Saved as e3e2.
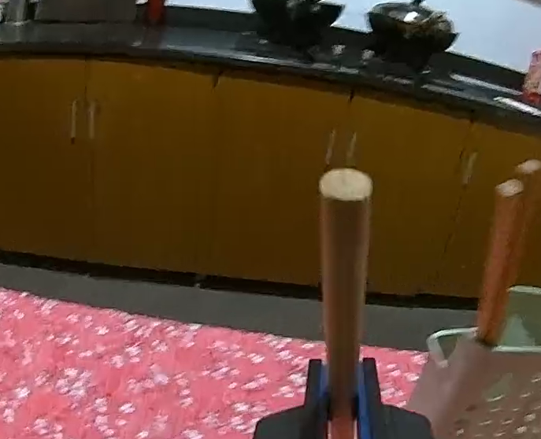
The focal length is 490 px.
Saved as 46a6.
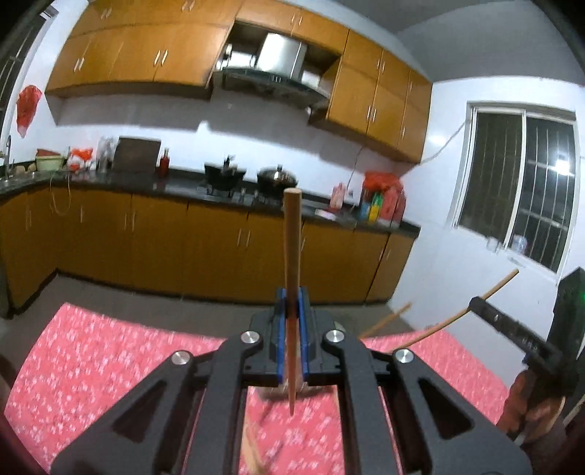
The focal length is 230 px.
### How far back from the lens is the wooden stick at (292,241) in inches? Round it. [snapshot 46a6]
3 in.

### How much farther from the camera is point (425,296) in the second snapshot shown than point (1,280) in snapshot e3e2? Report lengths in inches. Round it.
10 in.

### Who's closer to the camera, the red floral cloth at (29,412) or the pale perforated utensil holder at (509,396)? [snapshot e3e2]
The pale perforated utensil holder.

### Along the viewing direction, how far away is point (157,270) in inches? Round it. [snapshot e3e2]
64 in.

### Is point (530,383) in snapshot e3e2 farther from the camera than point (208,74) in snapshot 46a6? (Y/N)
N.

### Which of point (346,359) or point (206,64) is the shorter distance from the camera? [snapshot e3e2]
Point (346,359).

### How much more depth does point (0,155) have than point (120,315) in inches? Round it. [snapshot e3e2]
36 in.

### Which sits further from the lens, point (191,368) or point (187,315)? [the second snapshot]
Point (187,315).

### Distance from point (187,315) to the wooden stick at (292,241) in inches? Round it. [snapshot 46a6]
59 in.

